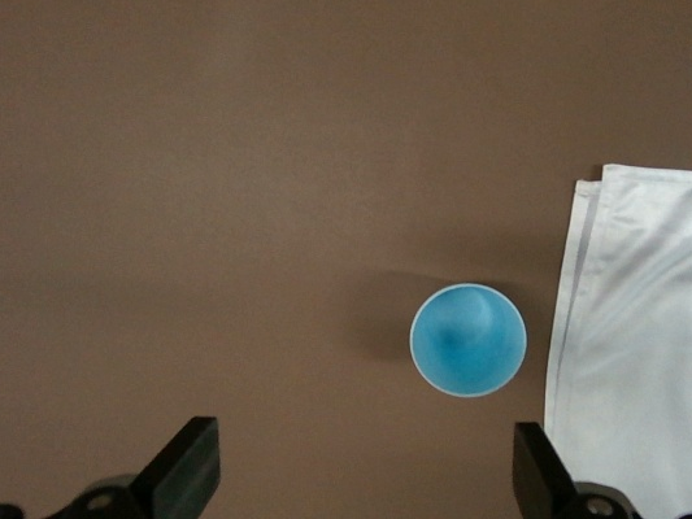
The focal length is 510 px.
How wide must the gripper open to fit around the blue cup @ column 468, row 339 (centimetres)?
8.5
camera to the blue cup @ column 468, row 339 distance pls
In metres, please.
0.416
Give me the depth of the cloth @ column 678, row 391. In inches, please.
16.1
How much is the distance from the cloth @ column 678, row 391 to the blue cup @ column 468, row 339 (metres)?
0.178
